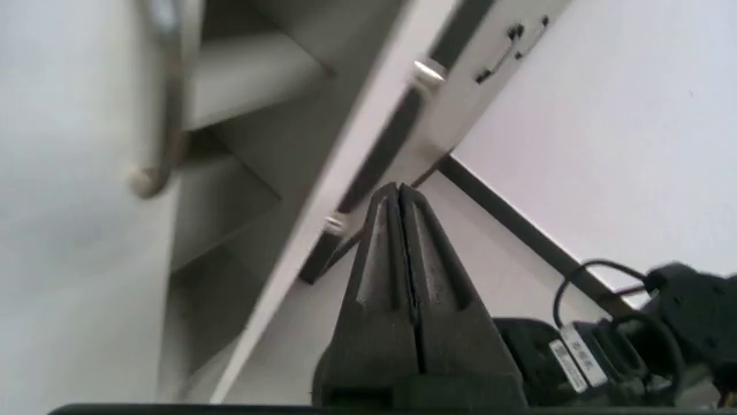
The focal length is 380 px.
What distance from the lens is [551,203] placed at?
1089 mm

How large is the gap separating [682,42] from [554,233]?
0.557m

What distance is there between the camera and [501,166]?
1109 mm

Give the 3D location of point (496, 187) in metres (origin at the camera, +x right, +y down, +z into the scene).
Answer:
(0.405, -0.078, 1.144)

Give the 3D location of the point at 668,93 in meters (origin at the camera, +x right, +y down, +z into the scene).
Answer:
(0.685, -0.268, 0.831)

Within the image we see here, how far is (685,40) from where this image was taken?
77.5 cm

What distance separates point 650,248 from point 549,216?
26.6 centimetres

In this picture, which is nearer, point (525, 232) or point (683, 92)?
point (683, 92)

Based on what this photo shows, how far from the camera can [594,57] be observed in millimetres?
861

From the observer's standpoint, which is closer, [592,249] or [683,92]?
[683,92]

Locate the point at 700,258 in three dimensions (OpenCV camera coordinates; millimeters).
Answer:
(880, 120, 964)

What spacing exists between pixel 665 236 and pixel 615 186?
190 millimetres

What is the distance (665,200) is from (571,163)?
238mm

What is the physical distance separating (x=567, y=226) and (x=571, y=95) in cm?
38.5

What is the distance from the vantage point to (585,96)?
2.994 feet

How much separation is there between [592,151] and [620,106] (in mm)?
126

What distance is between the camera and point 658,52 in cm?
80.4

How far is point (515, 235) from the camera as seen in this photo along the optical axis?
3.881 ft

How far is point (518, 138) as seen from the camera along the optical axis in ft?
3.428

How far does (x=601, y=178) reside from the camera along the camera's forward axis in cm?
98.7
